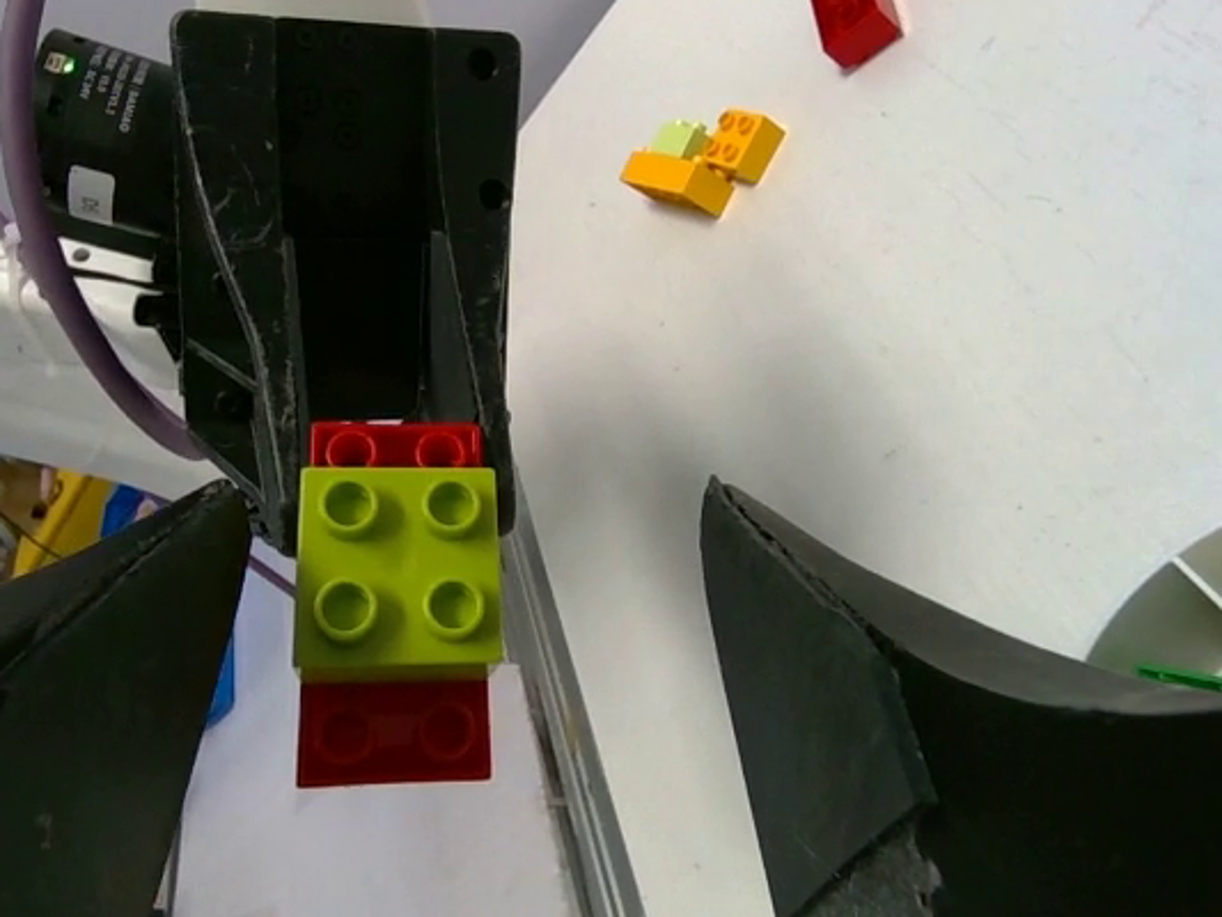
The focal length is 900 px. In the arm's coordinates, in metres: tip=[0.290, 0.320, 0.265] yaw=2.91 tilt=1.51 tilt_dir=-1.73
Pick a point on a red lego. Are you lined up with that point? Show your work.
Red lego: at (390, 732)
Going straight down, the gripper lands at: (473, 502)
Error right in the picture ≈ -0.020 m
Error up in the picture ≈ -0.034 m
Picture right, in the arm's axes = (cos(yaw), sin(yaw)) = (cos(2.91), sin(2.91)) = (-0.973, 0.230)
Picture up, in the arm's axes = (-sin(yaw), cos(yaw)) = (-0.230, -0.973)
Move = error right × picture right + error up × picture up = -0.020 × (-0.973, 0.230) + (-0.034) × (-0.230, -0.973) = (0.027, 0.028) m
Target = tip + move = (0.290, 0.320) + (0.027, 0.028) = (0.317, 0.348) m
Length of the move = √(0.027² + 0.028²) = 0.039 m
Lined up (within 0.02 m)? 0.039 ≥ 0.02, so no
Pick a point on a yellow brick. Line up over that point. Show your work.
Yellow brick: at (677, 182)
Going straight down, the gripper lands at: (473, 502)
Error right in the picture ≈ -0.099 m (measured parallel to the ground, though from here the point appears right of the landing spot)
Error up in the picture ≈ 0.305 m
Picture right, in the arm's axes = (cos(yaw), sin(yaw)) = (cos(2.91), sin(2.91)) = (-0.973, 0.230)
Picture up, in the arm's axes = (-sin(yaw), cos(yaw)) = (-0.230, -0.973)
Move = error right × picture right + error up × picture up = -0.099 × (-0.973, 0.230) + 0.305 × (-0.230, -0.973) = (0.026, -0.320) m
Target = tip + move = (0.290, 0.320) + (0.026, -0.320) = (0.316, 0.000) m
Length of the move = √(0.026² + (-0.320)²) = 0.321 m
Lined up before the move (within 0.02 m)? 0.321 ≥ 0.02, so no
